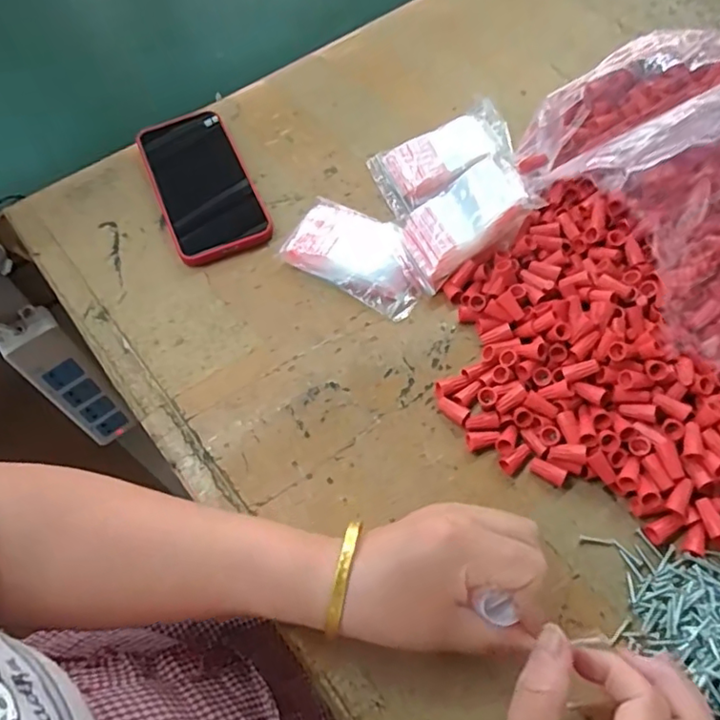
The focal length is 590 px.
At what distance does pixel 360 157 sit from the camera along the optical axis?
53.2 cm

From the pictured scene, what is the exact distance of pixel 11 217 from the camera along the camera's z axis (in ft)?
1.69

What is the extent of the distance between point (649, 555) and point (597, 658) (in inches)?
3.88

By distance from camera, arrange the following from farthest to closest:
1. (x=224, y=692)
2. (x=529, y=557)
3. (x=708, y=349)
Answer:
(x=708, y=349) > (x=224, y=692) > (x=529, y=557)

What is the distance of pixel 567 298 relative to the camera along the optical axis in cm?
41.1

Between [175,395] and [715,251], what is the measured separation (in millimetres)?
399

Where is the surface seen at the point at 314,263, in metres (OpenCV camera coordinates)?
(-0.037, -0.077, 0.466)

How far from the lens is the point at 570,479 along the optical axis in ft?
1.25

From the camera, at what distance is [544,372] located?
40.0 cm

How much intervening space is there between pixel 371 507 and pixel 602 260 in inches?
9.61

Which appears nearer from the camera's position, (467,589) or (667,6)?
(467,589)

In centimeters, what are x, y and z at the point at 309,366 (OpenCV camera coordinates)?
(-3.7, 0.5, 43.0)

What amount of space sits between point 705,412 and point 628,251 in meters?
0.13

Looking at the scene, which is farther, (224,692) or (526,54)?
(526,54)

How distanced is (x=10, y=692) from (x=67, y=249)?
37.2cm

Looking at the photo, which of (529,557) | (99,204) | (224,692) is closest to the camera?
(529,557)

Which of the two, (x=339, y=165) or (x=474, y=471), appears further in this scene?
(x=339, y=165)

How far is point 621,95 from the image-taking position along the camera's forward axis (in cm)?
44.5

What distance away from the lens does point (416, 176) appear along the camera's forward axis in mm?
502

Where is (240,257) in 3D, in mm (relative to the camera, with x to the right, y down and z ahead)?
(-99, -84, 483)

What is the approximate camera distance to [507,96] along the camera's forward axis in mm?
563

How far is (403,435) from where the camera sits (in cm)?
40.2

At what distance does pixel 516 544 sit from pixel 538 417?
0.390 feet
